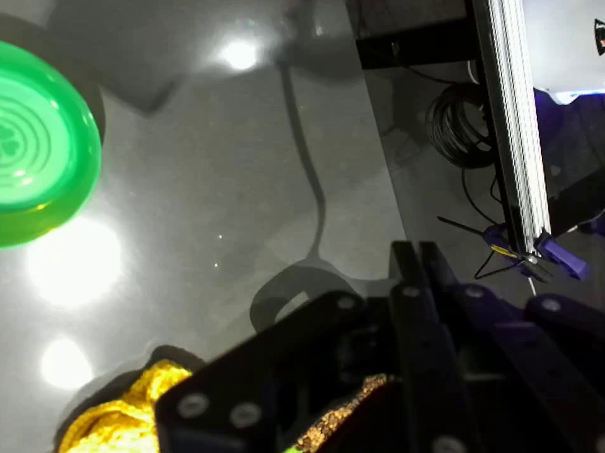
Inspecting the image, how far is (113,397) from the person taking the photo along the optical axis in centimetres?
39.3

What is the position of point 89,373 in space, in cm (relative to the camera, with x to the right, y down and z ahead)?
(-16.9, 11.8, 38.2)

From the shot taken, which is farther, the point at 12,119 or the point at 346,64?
the point at 346,64

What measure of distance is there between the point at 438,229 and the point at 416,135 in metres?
0.353

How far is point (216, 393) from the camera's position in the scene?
89mm

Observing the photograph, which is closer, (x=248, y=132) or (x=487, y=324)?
(x=487, y=324)

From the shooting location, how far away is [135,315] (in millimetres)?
385

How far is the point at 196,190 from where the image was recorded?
14.96 inches

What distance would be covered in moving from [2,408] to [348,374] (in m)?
0.353

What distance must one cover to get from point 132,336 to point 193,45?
9.25 inches

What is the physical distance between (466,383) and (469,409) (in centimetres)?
1.5

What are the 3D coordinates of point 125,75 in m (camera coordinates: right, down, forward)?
(-0.126, -0.108, 0.342)

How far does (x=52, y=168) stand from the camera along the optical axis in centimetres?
33.2

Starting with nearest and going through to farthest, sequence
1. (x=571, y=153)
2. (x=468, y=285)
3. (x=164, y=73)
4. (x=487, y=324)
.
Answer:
1. (x=487, y=324)
2. (x=468, y=285)
3. (x=164, y=73)
4. (x=571, y=153)

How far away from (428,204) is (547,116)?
1.001 meters

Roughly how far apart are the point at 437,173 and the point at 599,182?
0.919 meters

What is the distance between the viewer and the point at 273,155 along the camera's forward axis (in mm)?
396

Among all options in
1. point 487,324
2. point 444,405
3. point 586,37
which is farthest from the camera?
point 586,37

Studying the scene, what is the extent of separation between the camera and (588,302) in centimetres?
230.9

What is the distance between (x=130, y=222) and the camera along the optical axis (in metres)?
0.367

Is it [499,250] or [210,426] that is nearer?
[210,426]

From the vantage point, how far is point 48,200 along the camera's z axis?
33.2 cm

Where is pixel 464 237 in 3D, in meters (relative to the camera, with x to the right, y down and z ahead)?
(0.606, 0.041, 1.692)
